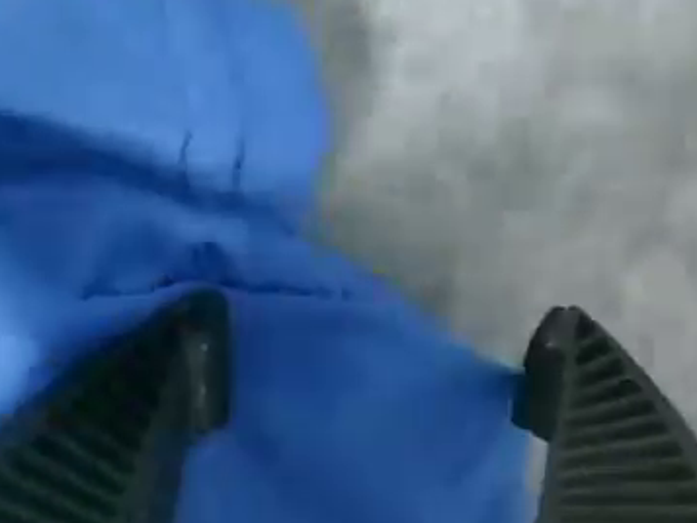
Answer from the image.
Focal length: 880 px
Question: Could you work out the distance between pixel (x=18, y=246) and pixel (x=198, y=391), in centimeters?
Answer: Approx. 3.1 centimetres

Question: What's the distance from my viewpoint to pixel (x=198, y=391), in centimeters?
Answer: Approx. 11.9 centimetres

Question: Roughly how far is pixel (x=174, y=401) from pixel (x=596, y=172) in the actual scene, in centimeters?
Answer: Approx. 7.1 centimetres

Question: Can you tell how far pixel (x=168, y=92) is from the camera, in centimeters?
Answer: Approx. 11.4 centimetres

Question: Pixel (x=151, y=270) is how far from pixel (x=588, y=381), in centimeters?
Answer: Approx. 5.9 centimetres

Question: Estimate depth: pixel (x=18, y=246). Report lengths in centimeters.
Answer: Approx. 11.8 centimetres

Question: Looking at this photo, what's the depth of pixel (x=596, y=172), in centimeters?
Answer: Approx. 13.8 centimetres

